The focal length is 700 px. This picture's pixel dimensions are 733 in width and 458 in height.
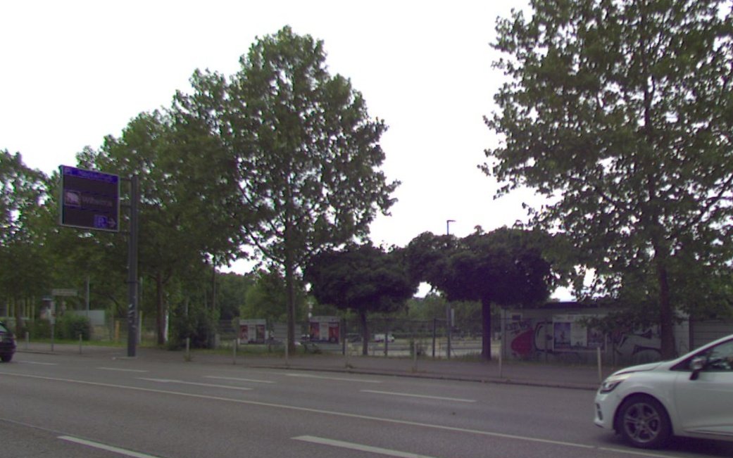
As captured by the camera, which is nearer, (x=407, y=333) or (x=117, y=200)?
(x=407, y=333)

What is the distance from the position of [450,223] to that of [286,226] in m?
7.27

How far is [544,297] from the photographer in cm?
2368

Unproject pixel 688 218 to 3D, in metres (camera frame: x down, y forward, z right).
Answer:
(-0.33, 18.35, 8.82)

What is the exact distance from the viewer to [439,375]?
1955 centimetres

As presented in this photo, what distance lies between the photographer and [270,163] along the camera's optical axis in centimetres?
2947

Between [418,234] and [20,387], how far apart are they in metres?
13.0

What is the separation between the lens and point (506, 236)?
24.0 m

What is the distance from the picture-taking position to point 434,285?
23733mm

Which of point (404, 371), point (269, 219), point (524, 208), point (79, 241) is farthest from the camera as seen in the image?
point (79, 241)

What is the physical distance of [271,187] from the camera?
3072 centimetres

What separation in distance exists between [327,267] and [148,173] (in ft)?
42.3

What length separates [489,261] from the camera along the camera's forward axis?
2179 centimetres

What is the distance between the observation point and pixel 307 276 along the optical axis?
2984cm

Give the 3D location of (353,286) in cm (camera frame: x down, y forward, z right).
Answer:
(223, 2804, -49)

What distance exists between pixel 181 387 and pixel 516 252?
1179 centimetres

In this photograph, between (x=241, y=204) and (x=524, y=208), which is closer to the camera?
(x=524, y=208)

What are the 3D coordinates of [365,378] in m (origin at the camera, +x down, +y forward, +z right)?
(3.88, 18.67, -0.01)

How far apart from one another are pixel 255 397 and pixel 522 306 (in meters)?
13.0

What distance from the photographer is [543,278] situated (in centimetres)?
2316

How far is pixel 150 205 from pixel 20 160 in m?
20.6

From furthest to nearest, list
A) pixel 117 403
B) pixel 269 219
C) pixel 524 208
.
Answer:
pixel 269 219
pixel 524 208
pixel 117 403
